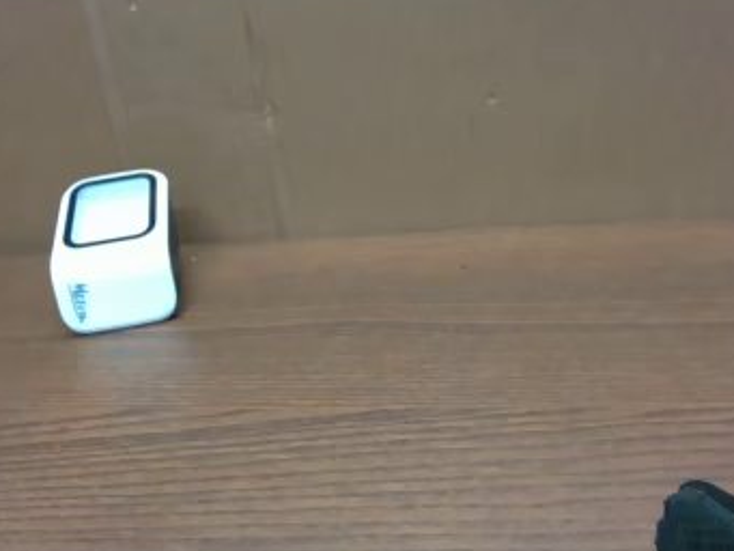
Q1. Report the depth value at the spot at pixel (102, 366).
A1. 48.6 cm

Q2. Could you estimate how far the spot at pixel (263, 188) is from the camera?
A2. 63.8 cm

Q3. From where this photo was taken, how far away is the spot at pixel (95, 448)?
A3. 40.5 cm

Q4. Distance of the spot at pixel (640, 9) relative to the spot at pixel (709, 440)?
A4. 33.2 cm

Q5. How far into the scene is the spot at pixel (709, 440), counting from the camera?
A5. 36.5 cm

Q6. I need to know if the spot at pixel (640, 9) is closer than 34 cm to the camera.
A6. nope

